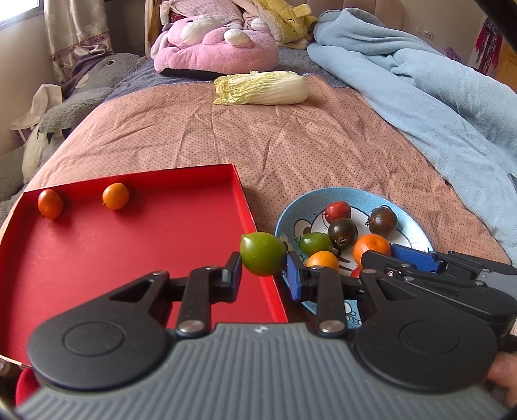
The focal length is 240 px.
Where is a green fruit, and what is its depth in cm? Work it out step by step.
Position in the image: (262, 253)
Edges: (263, 232), (263, 276)
Span in the image = 276 - 232 = 44 px
True span ~ 2.8 cm
Distance from the camera = focal length * true span / span in the image = 240 * 2.8 / 44 = 15.3 cm
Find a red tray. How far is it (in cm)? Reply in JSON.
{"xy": [182, 220], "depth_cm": 27.2}
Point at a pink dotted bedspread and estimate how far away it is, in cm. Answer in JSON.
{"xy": [327, 140], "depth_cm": 41.7}
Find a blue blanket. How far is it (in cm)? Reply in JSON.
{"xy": [458, 115], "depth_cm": 39.2}
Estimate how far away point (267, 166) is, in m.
0.363
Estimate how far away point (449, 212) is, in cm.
32.1
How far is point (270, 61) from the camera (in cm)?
58.1
